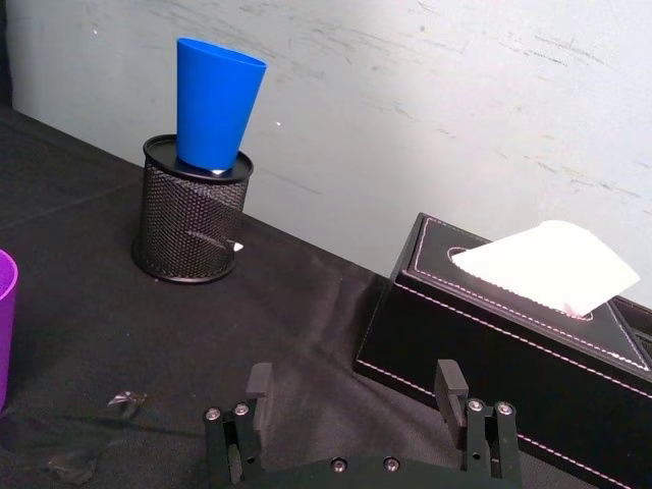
- Depth to the surface at (471,178), please. Roughly is fine.
- 62 centimetres.
- What's the camera's distance to the surface at (26,170)? Roughly is fine.
- 40 centimetres.
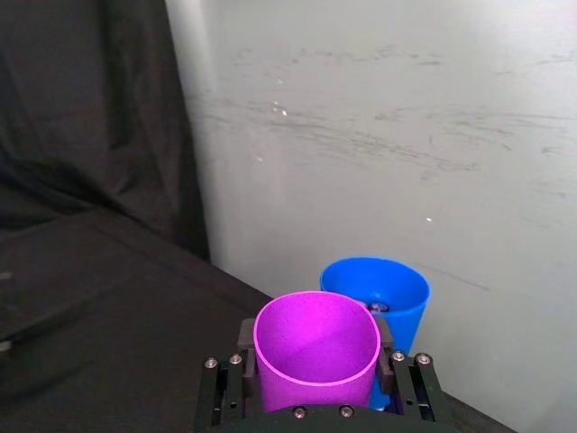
- Depth to the surface at (545,307), please. Roughly is fine.
- 50 centimetres.
- What's the camera's distance to the surface at (462,306)? Roughly is fine.
- 59 centimetres.
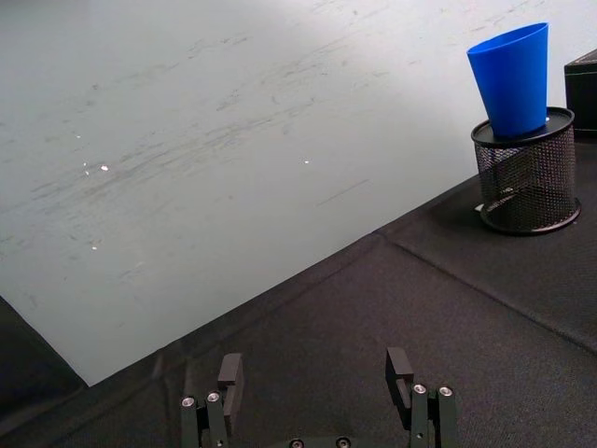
- Depth to the surface at (404,189), please. Roughly is fine.
- 79 centimetres.
- What's the camera's distance to the surface at (101,225)? Roughly is fine.
- 63 centimetres.
